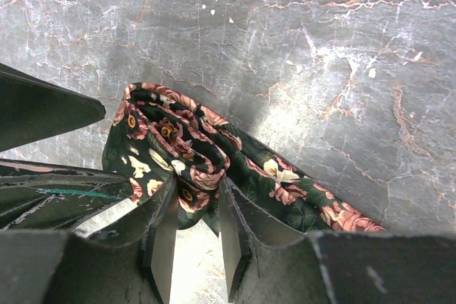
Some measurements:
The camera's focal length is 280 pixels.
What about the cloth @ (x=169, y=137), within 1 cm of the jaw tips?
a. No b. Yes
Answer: a. No
